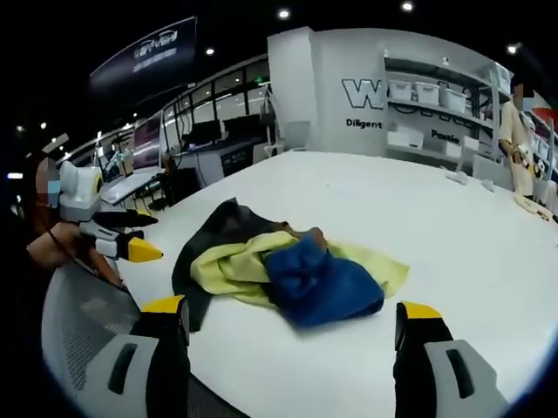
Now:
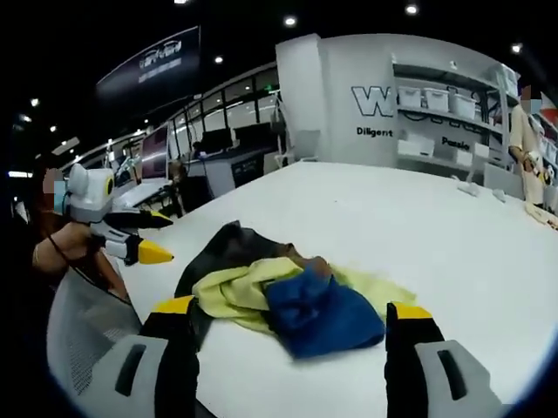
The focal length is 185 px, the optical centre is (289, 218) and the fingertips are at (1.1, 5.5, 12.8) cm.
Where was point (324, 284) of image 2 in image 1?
[322, 254]
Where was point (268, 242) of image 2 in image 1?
[263, 221]
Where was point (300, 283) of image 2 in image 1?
[298, 252]
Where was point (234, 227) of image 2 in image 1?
[232, 204]
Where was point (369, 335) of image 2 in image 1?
[367, 302]
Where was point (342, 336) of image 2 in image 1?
[342, 304]
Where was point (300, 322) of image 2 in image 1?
[302, 291]
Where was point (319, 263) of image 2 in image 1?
[316, 233]
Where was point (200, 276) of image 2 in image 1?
[197, 254]
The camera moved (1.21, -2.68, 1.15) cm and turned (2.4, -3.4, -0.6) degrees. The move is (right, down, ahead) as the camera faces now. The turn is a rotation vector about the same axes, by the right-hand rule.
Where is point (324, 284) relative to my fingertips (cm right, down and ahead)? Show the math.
Match in image 1: (322, 254)
Lens distortion: too large to triangulate
Depth ≈ 22.2 cm
Right of the camera ≈ 4.5 cm
Down from the camera ≈ 8.5 cm
Offset = (right, down, depth) − fingertips = (4.5, 8.5, 22.2) − (1.1, 5.5, 12.8) = (3.4, 3.0, 9.4) cm
If I closed now, would that point be between the fingertips? no
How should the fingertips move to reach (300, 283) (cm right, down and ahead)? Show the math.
Match in image 1: (298, 252)
Lens distortion: too large to triangulate
Depth ≈ 21.3 cm
Right of the camera ≈ 1.3 cm
Down from the camera ≈ 7.9 cm
Offset = (right, down, depth) − fingertips = (1.3, 7.9, 21.3) − (1.1, 5.5, 12.8) = (0.2, 2.4, 8.5) cm
If I closed now, would that point be between the fingertips? no
